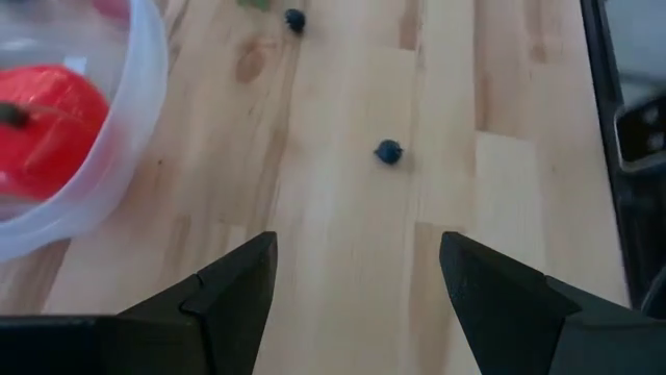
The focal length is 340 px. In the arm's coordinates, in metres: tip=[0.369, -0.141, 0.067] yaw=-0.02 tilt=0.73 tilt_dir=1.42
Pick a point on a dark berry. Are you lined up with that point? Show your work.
Dark berry: pixel (387, 152)
Going straight down, the gripper lands at: (337, 280)
Offset right in the picture ≈ 0.030 m
Offset up in the picture ≈ 0.076 m
Picture right, in the arm's axes = (cos(yaw), sin(yaw)) = (cos(-0.02), sin(-0.02)) = (1.000, -0.020)
Picture up, in the arm's axes = (-sin(yaw), cos(yaw)) = (0.020, 1.000)
Move = offset right × picture right + offset up × picture up = 0.030 × (1.000, -0.020) + 0.076 × (0.020, 1.000) = (0.032, 0.075) m
Target = tip + move = (0.369, -0.141) + (0.032, 0.075) = (0.401, -0.066) m
Length of the move = √(0.032² + 0.075²) = 0.082 m
Lined up (within 0.02 m)? 0.082 ≥ 0.02, so no
